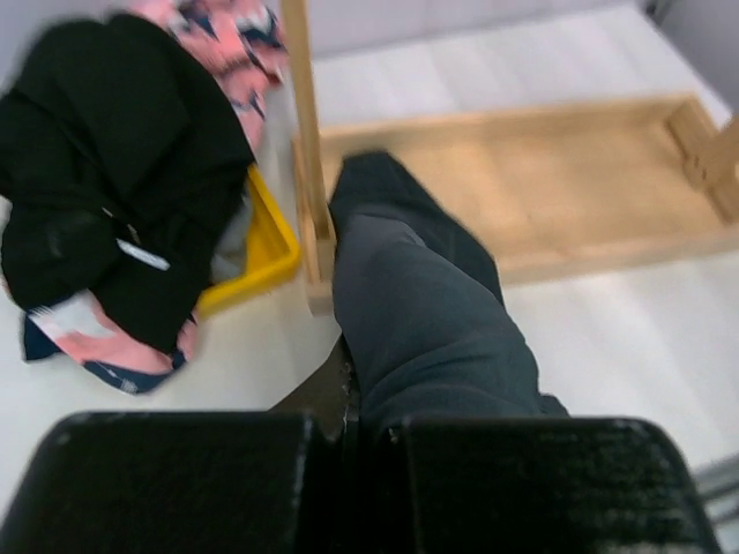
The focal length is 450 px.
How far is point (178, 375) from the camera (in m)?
0.48
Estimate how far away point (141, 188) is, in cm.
42.9
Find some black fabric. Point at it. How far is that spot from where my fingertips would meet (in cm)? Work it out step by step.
Where the fingertips would meet: at (364, 330), depth ≈ 14.9 cm
Black fabric: at (124, 144), depth ≈ 40.9 cm
Forward = object depth − fingertip depth = 40.9 − 14.9 = 26.0 cm
Right of the fingertips ≈ -22.2 cm
Down from the fingertips ≈ -13.8 cm
Total distance = √(forward² + right² + down²) = √(26.0² + (-22.2)² + (-13.8)²) = 36.9 cm
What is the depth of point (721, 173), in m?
0.57
